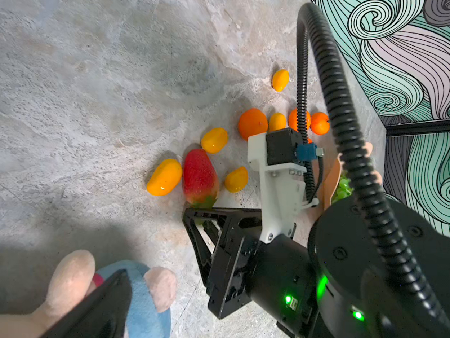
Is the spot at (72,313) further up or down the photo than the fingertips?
Down.
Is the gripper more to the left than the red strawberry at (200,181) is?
No.
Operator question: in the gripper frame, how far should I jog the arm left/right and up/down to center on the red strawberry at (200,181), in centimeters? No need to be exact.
5 cm left and 7 cm down.
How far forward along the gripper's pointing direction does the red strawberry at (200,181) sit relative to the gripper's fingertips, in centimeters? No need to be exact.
15 cm.
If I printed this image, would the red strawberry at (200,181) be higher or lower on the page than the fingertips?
Higher.
